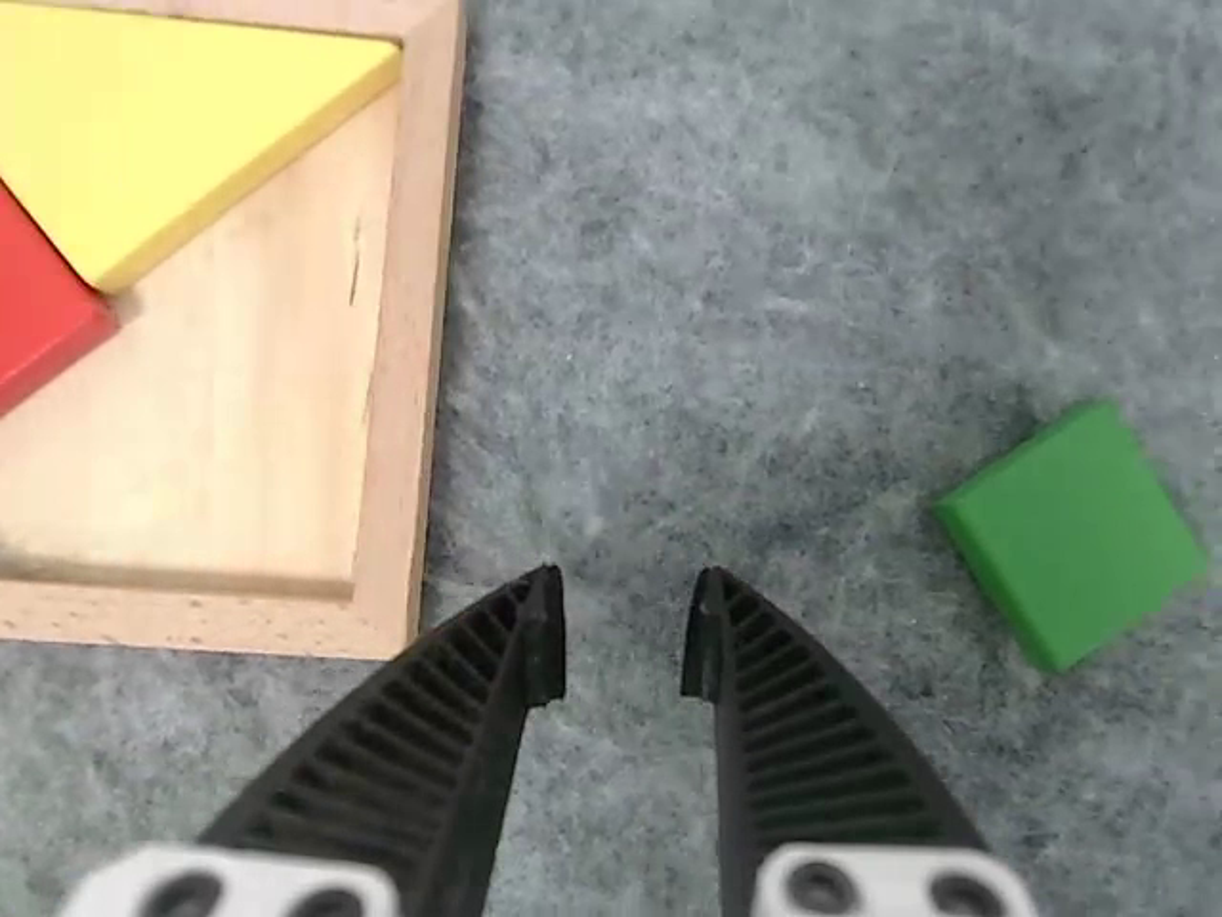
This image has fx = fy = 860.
- Hey, how wide's the green square at pixel (1068,532)?
- 4 centimeters.
